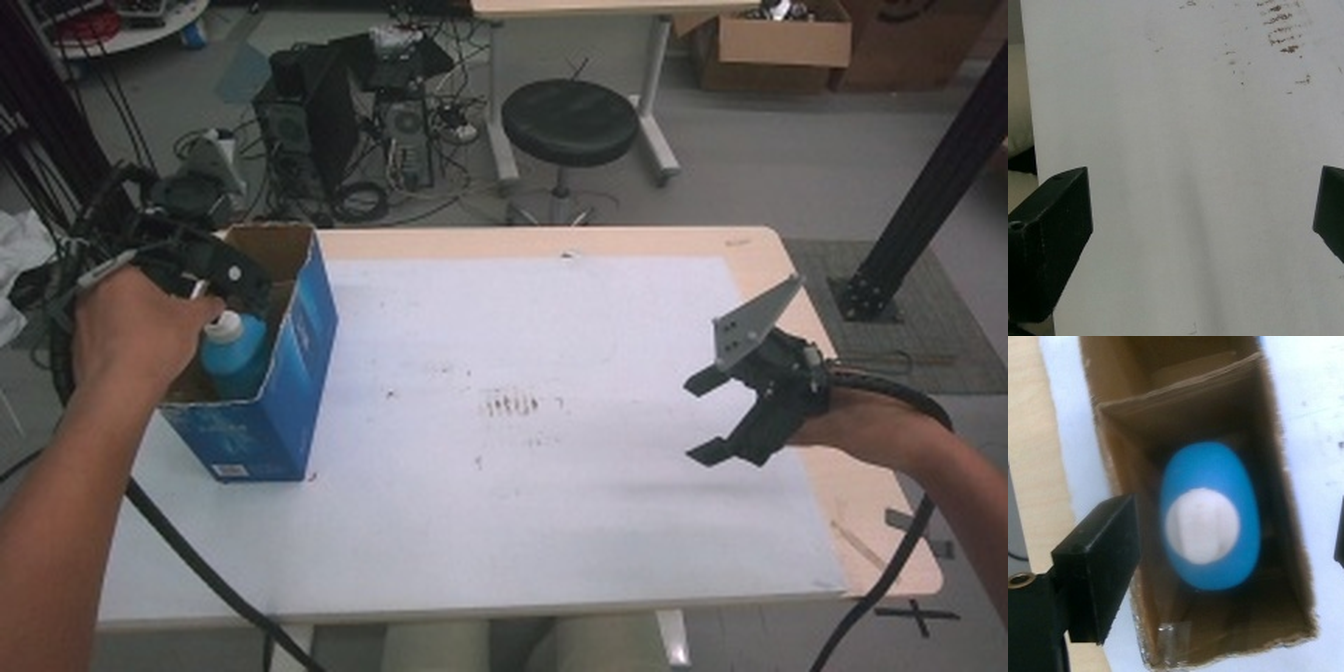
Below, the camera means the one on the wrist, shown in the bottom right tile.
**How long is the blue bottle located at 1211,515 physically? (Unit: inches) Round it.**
Around 3 inches

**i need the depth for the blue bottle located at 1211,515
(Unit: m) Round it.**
Around 0.13 metres

